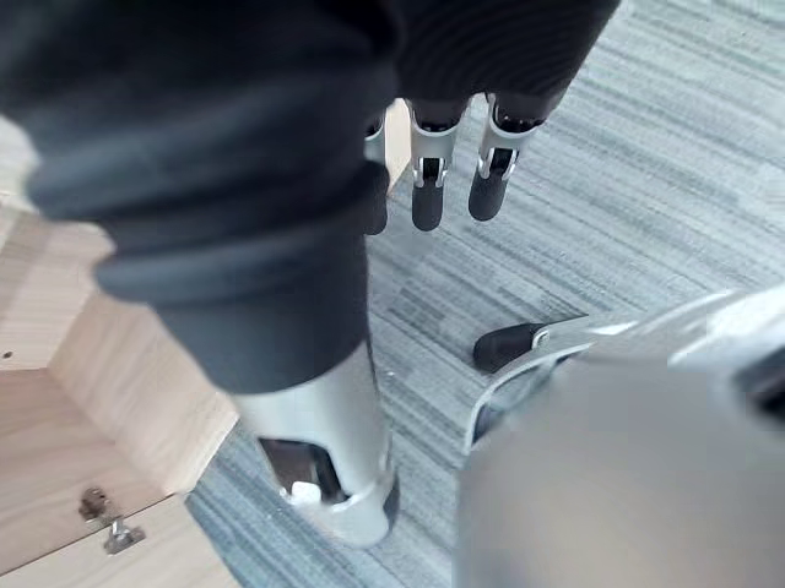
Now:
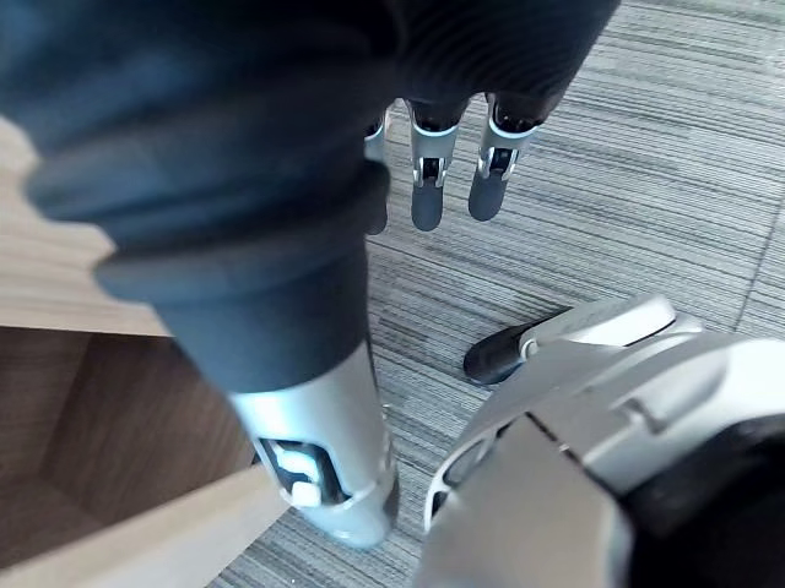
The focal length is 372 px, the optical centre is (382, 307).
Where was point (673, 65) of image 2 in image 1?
[759, 94]
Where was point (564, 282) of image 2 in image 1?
[593, 291]
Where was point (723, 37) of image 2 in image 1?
out of view
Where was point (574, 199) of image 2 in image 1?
[624, 209]
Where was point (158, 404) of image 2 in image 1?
hidden
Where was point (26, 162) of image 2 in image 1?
hidden
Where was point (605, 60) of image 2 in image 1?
[691, 72]
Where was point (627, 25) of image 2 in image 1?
[722, 40]
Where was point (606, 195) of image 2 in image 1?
[657, 212]
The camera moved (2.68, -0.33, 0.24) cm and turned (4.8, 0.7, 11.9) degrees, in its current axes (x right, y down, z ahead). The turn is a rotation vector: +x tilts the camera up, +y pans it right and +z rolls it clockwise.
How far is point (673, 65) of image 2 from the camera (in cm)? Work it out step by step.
In image 1: (759, 94)
Lens distortion: too large to triangulate
Estimated depth ≈ 56.1 cm
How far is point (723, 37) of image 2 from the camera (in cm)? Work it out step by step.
In image 1: out of view, so can't triangulate
Estimated depth ≈ 54.7 cm
